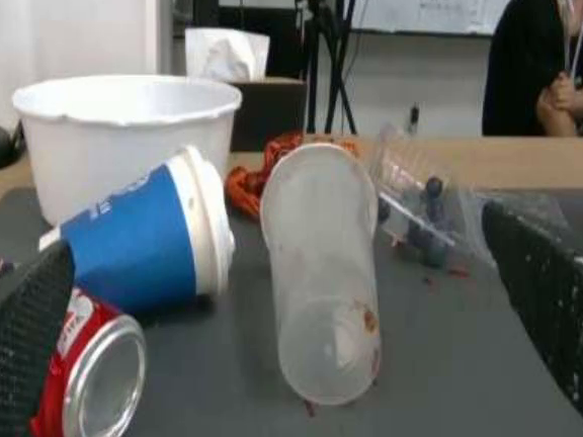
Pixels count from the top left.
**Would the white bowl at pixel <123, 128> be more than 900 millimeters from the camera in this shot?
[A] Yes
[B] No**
B

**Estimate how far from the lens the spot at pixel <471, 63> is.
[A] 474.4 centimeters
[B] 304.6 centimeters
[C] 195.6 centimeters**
B

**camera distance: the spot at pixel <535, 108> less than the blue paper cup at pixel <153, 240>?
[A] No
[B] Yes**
A

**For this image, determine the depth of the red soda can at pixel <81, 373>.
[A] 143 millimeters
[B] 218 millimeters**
B

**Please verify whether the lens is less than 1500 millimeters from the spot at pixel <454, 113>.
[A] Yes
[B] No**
B

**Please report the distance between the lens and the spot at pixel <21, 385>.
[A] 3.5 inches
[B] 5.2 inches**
A

